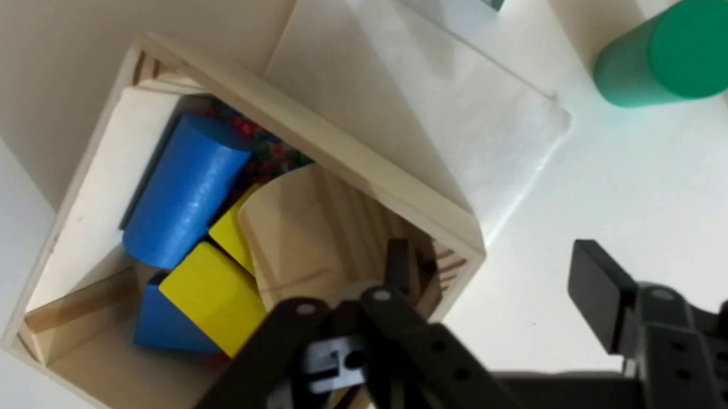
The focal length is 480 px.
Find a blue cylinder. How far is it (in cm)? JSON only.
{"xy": [206, 154], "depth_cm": 18.4}
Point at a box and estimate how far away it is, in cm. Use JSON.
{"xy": [145, 385], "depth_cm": 19.5}
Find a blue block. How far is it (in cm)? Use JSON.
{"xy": [165, 328], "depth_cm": 20.7}
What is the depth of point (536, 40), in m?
0.195
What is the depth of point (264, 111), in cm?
15.3
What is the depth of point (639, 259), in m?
0.209
